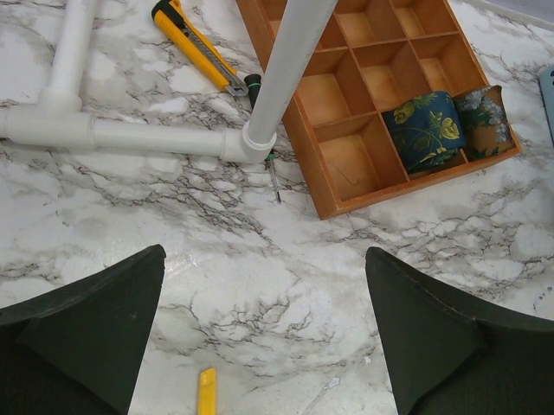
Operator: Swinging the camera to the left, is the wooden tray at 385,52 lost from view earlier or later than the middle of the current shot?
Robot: earlier
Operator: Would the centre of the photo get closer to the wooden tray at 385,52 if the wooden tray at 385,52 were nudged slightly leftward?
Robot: yes
